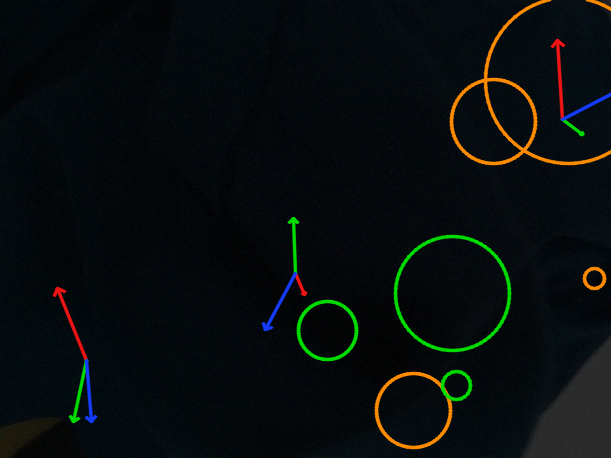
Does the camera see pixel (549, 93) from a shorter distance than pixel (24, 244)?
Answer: no
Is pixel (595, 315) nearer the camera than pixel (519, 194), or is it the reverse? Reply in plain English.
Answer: Pixel (519, 194), it seems.
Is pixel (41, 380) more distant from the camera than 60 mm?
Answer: yes
